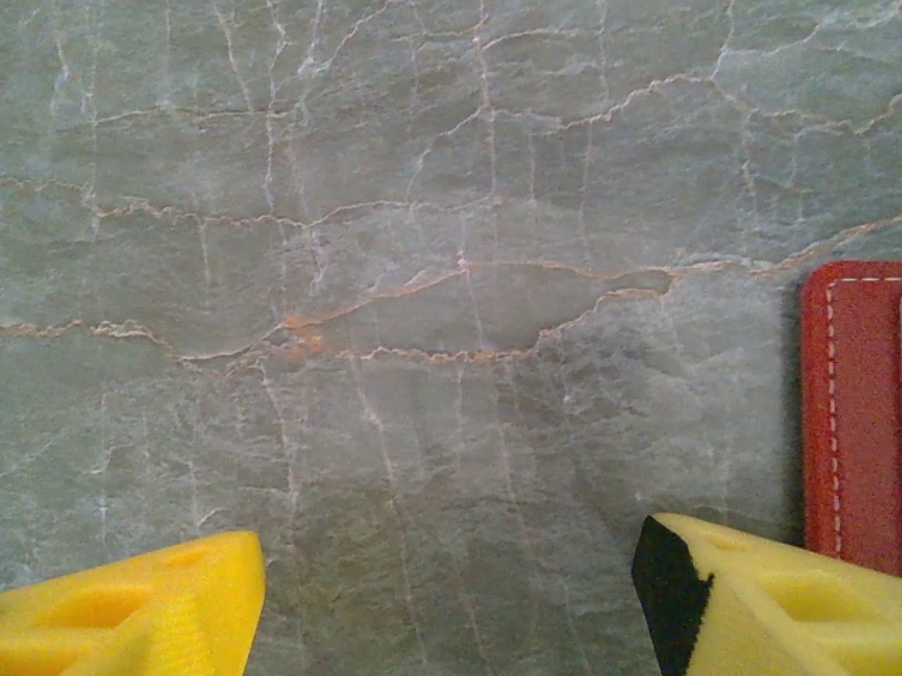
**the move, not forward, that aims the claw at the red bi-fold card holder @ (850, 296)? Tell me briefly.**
6.3 cm right and 4.0 cm up, roughly.

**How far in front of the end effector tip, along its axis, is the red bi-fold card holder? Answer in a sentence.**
I'd say 1.3 cm.

